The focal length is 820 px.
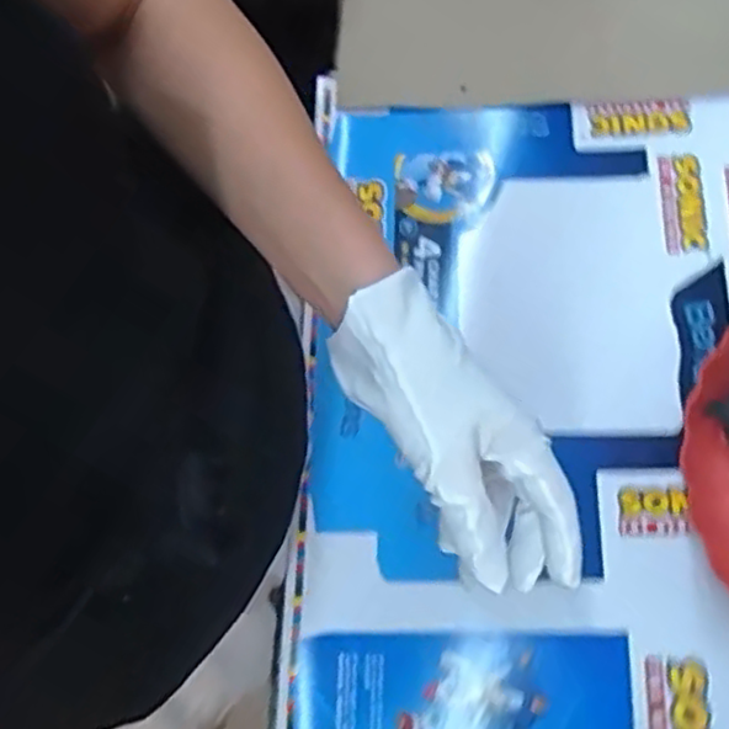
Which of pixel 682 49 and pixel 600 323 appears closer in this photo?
pixel 600 323

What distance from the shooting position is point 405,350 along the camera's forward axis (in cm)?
34.2

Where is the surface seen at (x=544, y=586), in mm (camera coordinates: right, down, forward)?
(117, 141, 529)

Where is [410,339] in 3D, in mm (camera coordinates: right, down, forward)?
(20, -11, 345)

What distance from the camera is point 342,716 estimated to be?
53.1cm

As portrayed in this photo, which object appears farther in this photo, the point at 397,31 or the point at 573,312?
the point at 397,31

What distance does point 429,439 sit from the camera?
1.113 ft

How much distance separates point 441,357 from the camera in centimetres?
34.5

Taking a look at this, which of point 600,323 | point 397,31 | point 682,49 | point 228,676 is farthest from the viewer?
point 397,31

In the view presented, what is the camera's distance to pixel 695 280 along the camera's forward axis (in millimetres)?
569

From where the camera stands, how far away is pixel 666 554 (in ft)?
1.706

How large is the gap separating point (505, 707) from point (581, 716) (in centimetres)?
4.6

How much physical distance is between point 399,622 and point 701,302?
299 millimetres

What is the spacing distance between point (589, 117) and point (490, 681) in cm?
40.8

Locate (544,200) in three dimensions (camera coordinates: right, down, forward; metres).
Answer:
(0.137, -0.124, 0.599)

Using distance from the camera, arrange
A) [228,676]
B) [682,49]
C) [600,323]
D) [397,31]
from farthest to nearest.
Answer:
1. [397,31]
2. [682,49]
3. [600,323]
4. [228,676]

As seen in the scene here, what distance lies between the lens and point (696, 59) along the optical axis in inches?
25.95

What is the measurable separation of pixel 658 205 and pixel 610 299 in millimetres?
86

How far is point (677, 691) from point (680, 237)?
30.4 cm

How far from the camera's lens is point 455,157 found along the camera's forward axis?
0.615 m

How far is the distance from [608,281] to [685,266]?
0.189ft

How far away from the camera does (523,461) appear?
35.7cm

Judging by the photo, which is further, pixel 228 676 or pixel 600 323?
pixel 600 323
